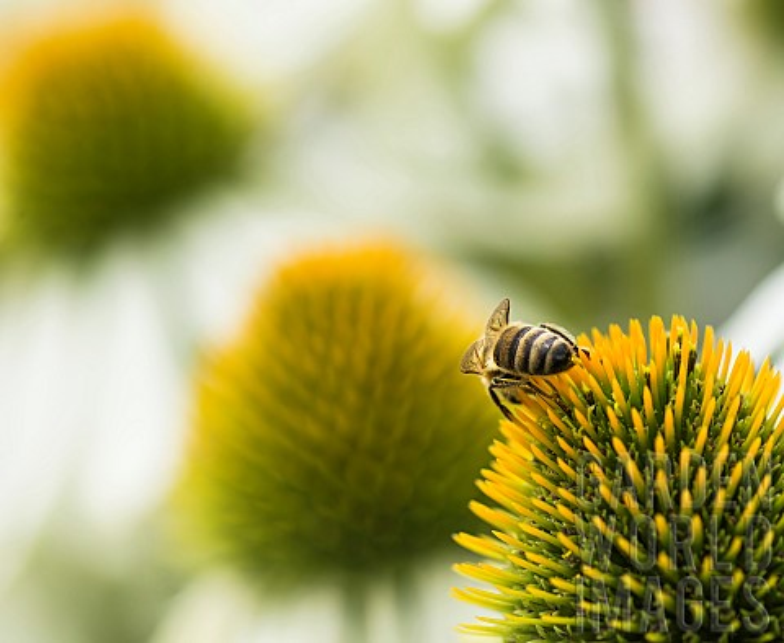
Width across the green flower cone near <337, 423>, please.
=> 3.1 cm
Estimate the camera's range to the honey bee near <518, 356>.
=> 18.1 cm
